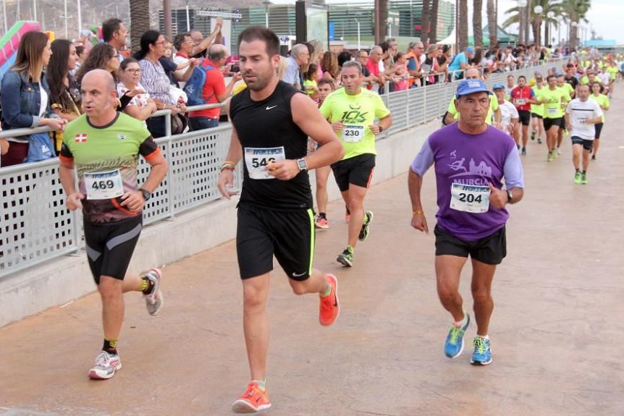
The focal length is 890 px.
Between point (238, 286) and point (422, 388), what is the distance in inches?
113

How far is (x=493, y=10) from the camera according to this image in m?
58.5

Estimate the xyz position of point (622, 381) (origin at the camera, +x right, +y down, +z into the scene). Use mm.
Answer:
(1937, 1085, 5614)

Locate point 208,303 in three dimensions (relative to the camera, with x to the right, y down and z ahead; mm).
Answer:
(-860, 791, 7397)

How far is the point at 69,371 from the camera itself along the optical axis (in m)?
5.71

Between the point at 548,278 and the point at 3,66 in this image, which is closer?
the point at 548,278

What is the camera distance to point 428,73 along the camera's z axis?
62.4 ft

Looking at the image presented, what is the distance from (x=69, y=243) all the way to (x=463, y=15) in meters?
35.5

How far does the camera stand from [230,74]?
48.8ft

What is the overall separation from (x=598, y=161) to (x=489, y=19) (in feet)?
136

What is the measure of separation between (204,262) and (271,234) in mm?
3782

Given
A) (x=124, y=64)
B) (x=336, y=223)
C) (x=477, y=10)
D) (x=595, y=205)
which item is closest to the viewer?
(x=124, y=64)

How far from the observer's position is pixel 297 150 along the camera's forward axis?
513 centimetres

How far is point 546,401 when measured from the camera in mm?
5234

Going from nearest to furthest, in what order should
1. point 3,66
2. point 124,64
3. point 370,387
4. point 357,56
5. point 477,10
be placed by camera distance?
point 370,387 → point 124,64 → point 357,56 → point 3,66 → point 477,10

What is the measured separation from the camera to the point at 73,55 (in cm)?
787

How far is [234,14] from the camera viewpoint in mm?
26758

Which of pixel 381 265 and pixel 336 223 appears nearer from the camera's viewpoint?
pixel 381 265

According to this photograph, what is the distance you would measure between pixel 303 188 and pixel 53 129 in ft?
8.43

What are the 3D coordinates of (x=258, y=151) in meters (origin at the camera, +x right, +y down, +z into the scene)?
(-0.30, -0.32, 5.10)

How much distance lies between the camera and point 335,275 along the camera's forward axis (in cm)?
853

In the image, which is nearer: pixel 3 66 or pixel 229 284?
pixel 229 284

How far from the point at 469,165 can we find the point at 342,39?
59.1 m
